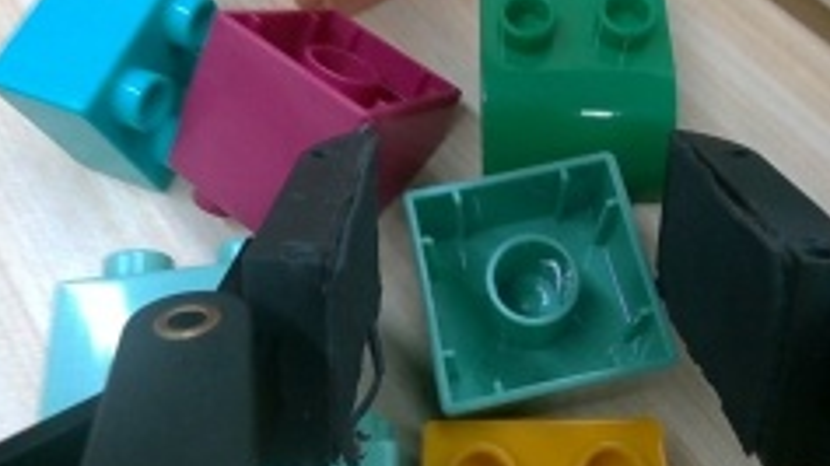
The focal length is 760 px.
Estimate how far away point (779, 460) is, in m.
0.075
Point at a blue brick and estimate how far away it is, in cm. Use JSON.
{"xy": [103, 54], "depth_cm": 11.6}
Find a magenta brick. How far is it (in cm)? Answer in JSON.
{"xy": [302, 106], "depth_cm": 11.3}
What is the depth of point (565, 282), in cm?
9.6
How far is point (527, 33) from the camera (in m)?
0.120
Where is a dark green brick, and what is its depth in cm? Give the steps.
Position in the image: (579, 47)
Opposite edges: (481, 57), (674, 57)
Span in pixels = 674 − 481 = 193 px
Actual span ≈ 3.1 cm
Depth = focal length × actual span ÷ span in pixels = 760 × 3.1 ÷ 193 = 12.2 cm
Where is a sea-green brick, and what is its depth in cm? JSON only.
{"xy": [537, 278], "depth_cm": 9.9}
